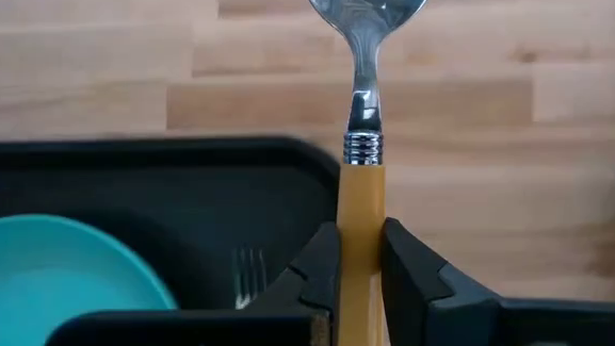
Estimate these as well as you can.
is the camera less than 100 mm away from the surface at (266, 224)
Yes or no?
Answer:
no
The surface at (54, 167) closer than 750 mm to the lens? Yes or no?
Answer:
yes
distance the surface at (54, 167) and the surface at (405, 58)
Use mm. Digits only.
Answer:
304
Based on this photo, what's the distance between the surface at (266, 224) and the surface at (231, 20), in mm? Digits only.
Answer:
170
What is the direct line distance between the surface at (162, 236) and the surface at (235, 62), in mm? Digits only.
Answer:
155
